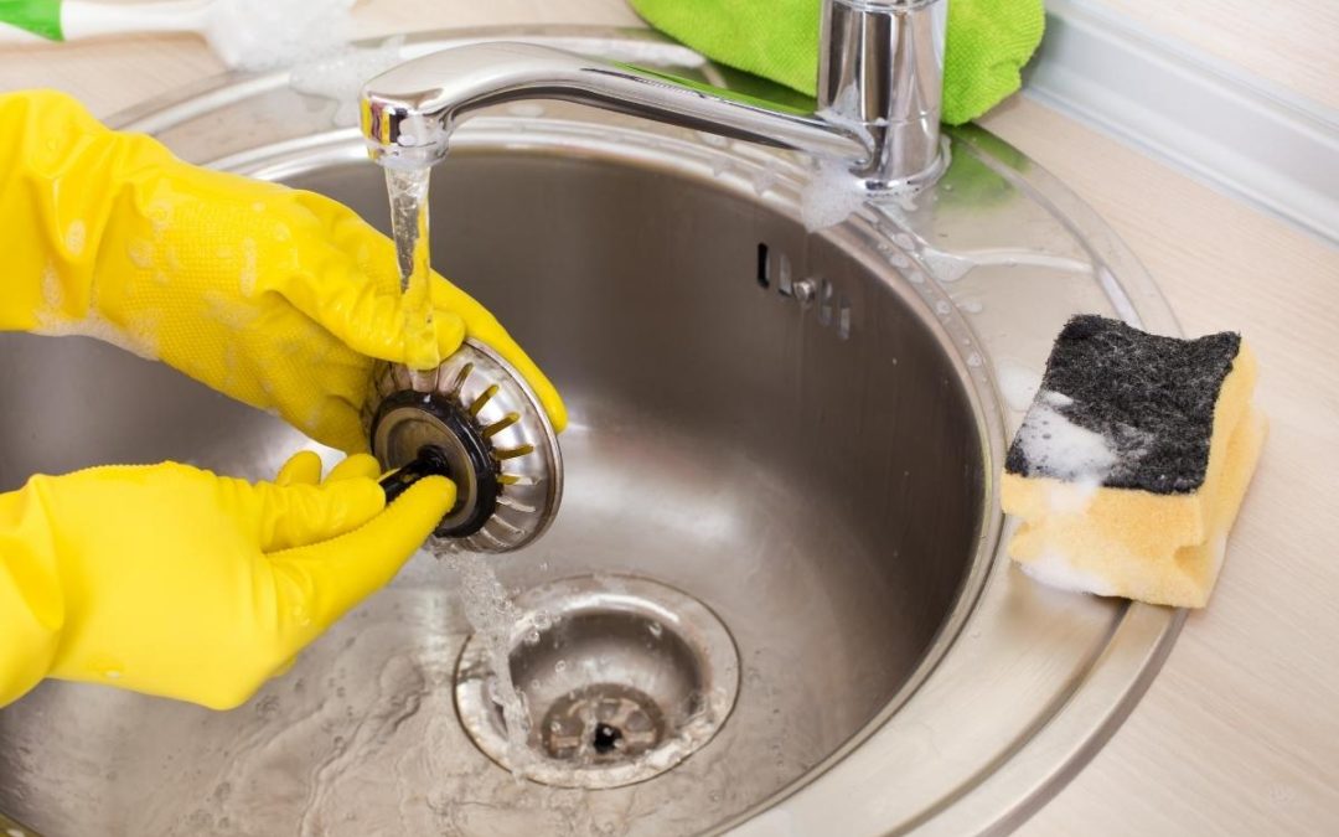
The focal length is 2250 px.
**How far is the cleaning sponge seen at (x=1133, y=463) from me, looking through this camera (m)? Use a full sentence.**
The cleaning sponge seen at (x=1133, y=463) is at a depth of 0.68 m.

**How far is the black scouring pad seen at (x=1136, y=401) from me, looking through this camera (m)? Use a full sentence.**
The black scouring pad seen at (x=1136, y=401) is at a depth of 0.71 m.

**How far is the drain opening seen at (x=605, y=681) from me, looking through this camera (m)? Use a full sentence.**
The drain opening seen at (x=605, y=681) is at a depth of 0.94 m.

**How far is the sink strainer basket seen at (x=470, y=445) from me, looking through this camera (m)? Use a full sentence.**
The sink strainer basket seen at (x=470, y=445) is at a depth of 0.78 m.

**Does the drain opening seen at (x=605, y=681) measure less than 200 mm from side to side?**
yes

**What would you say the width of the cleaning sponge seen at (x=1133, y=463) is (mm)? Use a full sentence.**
A grasp on the cleaning sponge seen at (x=1133, y=463) requires a jaw opening of about 71 mm.

